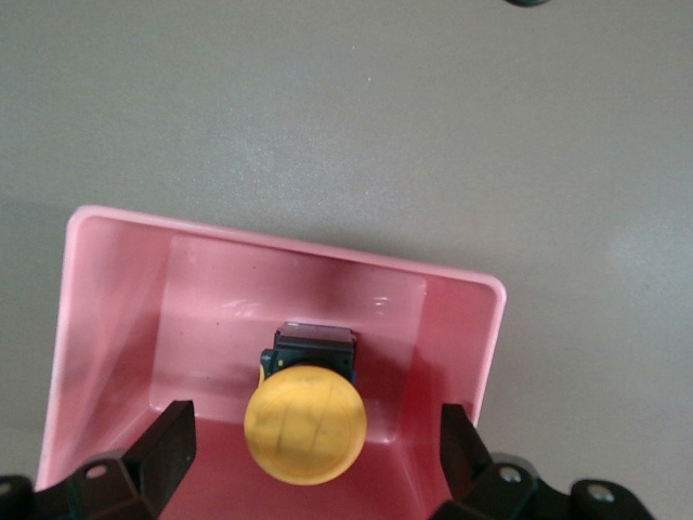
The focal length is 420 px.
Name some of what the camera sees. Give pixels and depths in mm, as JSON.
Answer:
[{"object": "yellow button", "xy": [304, 423], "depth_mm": 129}, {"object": "pink bin", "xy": [108, 281], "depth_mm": 151}]

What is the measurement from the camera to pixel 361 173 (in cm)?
20.4

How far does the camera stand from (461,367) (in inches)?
6.34

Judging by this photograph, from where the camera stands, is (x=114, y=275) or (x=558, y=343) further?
(x=558, y=343)

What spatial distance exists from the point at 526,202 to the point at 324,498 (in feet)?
0.552

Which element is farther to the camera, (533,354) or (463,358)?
(533,354)

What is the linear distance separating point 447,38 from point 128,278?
0.181 meters

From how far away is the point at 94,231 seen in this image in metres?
0.136

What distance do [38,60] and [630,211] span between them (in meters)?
0.297

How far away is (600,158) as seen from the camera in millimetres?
212

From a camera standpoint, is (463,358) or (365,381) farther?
(365,381)

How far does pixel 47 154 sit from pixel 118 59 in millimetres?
55

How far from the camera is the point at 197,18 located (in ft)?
0.629

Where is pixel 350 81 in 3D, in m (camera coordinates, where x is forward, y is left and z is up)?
(0.199, 0.000, 0.086)

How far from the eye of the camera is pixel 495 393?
0.221 m

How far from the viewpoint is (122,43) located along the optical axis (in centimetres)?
19.1

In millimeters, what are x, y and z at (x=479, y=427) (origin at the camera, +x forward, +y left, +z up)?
(222, -69, -88)

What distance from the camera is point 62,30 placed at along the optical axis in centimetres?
18.8
